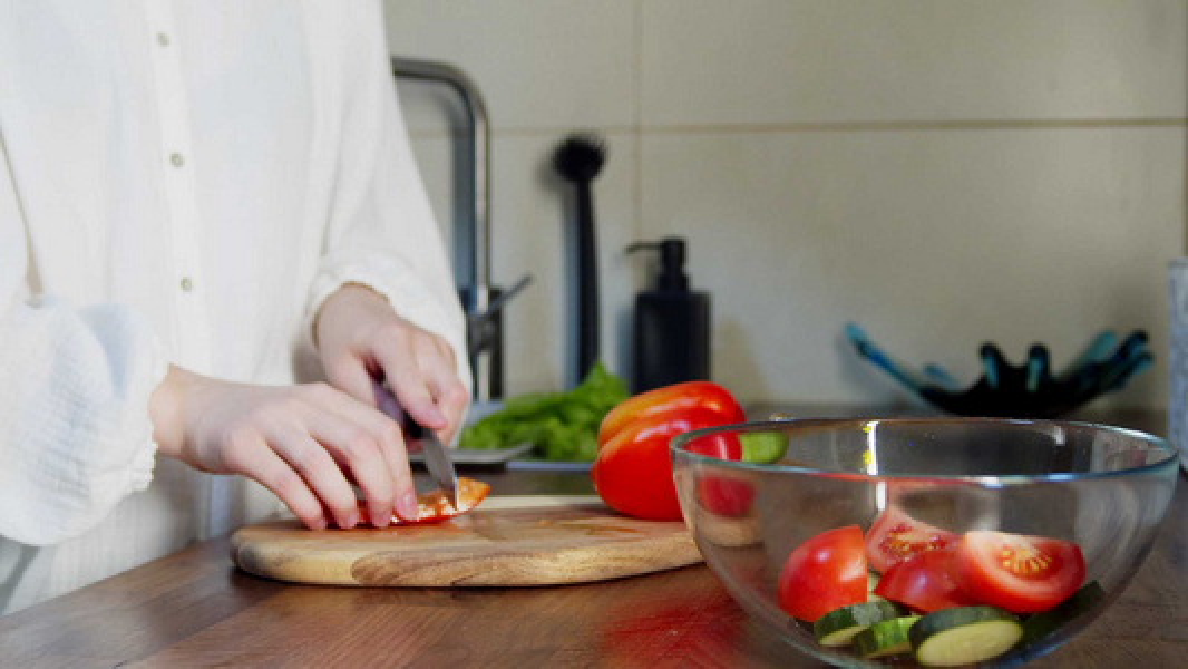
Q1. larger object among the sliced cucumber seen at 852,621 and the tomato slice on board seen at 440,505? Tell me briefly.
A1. I think the tomato slice on board.

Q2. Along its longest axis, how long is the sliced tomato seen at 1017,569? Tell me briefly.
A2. Estimated 0.2 feet.

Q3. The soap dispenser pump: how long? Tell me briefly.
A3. It measures roughly 0.5 feet.

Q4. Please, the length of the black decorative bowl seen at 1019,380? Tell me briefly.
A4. Best guess, 0.9 feet.

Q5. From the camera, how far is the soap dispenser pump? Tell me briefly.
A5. That's 6.8 feet.

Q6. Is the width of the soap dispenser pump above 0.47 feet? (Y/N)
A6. N.

